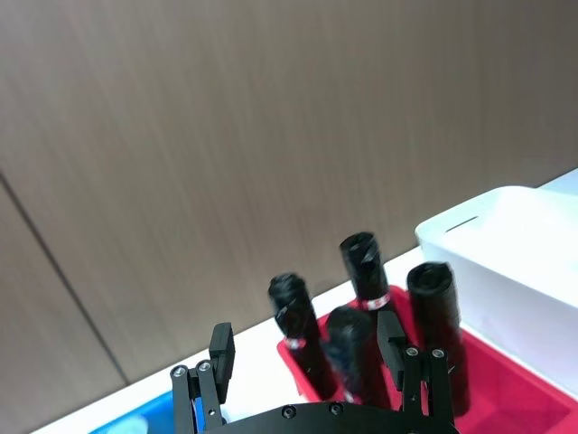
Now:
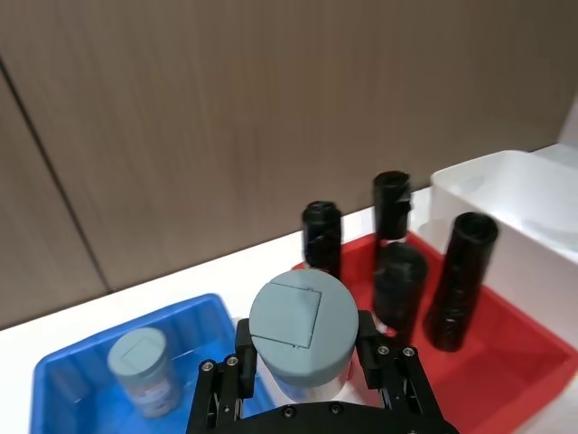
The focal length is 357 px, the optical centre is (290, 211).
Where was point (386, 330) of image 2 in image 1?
[352, 398]
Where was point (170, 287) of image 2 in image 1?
hidden
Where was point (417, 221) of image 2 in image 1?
hidden
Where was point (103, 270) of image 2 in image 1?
[120, 365]
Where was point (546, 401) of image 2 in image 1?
out of view
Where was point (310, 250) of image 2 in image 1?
[280, 323]
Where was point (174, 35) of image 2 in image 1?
[151, 153]
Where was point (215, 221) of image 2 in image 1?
[217, 304]
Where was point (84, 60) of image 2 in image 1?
[81, 188]
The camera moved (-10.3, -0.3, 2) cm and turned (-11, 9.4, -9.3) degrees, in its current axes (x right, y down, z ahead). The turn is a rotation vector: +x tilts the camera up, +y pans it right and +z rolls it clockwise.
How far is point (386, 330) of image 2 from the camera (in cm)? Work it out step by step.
In image 1: (352, 398)
Lens distortion: small
Corrected for the turn = (352, 398) rotated by (11, -9.4, 9.3) degrees = (267, 319)
Shift in x = 267 − 386 = -119 px
Pixels from centre = 267 − 290 = -23 px
Depth = (focal length × move right − pixels from centre × move ahead) ÷ shift = (357 × (-10.3) − (-23) × 2) ÷ (-119) = (-3677.1 − (-46)) ÷ (-119) = -3631.1 ÷ (-119) = 30.5 cm
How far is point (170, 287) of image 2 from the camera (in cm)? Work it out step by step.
In image 1: hidden, so can't triangulate
Estimated depth ≈ 48.6 cm
